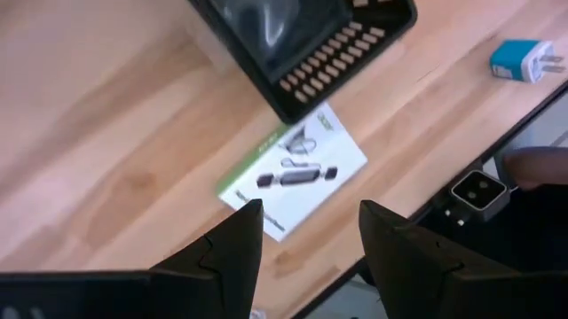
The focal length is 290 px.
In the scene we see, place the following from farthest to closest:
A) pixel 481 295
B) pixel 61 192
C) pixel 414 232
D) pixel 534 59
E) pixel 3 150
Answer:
pixel 534 59
pixel 61 192
pixel 3 150
pixel 414 232
pixel 481 295

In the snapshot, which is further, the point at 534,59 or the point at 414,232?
the point at 534,59

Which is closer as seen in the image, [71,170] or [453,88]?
[71,170]

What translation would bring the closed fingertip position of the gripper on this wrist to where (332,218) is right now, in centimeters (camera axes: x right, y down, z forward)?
(3.8, 4.0, 19.4)

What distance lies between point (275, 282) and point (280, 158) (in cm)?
15.7

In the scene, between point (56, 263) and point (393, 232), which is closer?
point (393, 232)

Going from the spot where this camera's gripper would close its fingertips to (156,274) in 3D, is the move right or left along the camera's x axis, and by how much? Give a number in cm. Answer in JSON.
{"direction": "left", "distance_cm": 2.6}

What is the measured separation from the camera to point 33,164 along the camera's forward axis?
7.15 inches

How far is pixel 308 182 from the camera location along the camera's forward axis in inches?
9.90

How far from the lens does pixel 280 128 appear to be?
234 mm

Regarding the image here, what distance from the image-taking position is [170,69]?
0.189 meters

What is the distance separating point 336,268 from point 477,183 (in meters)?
0.197

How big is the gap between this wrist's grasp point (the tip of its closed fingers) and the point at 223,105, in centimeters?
13.2

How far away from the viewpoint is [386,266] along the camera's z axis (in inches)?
3.29

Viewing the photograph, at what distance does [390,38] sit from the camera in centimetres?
18.2

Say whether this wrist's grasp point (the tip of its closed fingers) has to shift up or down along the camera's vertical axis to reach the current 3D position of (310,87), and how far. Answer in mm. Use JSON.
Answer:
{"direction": "up", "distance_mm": 69}

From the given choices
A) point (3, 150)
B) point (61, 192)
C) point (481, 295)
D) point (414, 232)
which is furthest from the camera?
point (61, 192)

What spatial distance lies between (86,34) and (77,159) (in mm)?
81

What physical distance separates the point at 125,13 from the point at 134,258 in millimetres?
183

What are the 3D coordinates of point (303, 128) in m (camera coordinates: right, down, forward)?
(0.014, -0.027, 0.228)

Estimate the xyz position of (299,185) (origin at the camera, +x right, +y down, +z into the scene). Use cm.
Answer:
(1.1, 2.0, 24.9)

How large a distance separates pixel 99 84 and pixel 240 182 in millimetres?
115

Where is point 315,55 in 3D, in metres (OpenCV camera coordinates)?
(0.021, -0.078, 0.209)

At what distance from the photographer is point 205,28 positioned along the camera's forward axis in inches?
7.35

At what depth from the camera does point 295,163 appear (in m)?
0.238

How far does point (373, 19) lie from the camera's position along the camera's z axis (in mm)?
197
